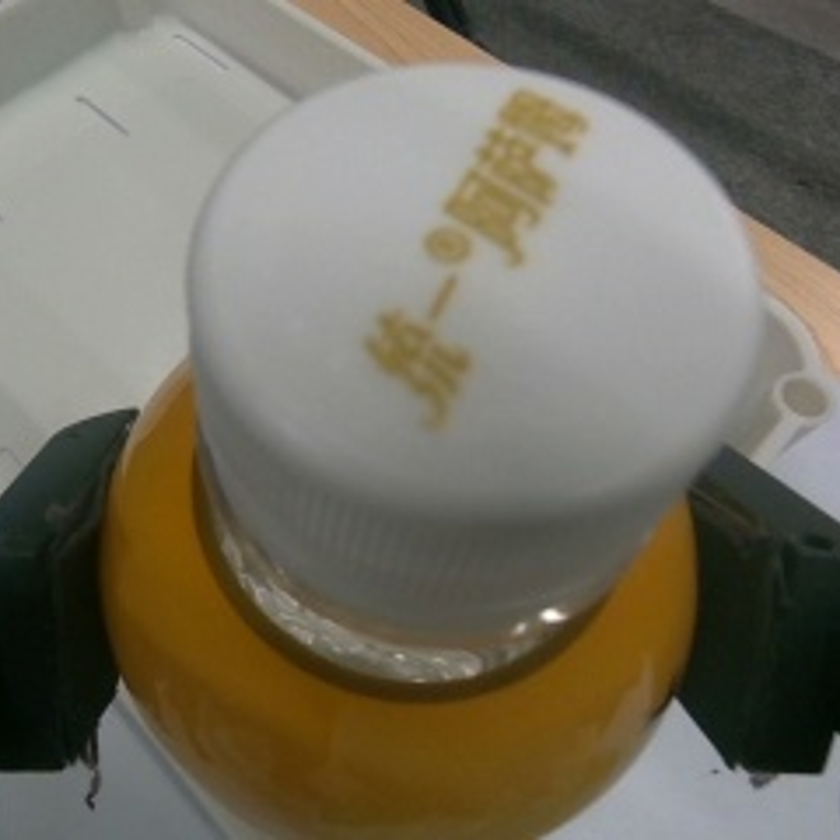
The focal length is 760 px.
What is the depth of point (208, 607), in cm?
7.0
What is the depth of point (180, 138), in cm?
31.5
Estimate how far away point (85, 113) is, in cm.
32.3
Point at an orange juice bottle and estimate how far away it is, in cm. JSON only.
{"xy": [456, 407], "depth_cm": 4.5}
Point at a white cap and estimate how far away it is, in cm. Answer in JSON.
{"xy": [477, 306], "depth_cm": 4.8}
